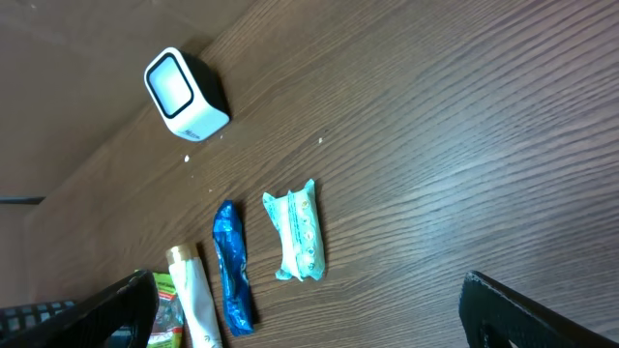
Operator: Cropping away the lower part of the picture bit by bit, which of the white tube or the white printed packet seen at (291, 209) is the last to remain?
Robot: The white printed packet
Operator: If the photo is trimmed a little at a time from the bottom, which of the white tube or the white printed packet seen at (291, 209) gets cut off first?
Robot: The white tube
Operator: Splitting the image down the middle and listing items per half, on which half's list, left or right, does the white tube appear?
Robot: Left
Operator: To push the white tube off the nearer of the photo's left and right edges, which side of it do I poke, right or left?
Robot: Right
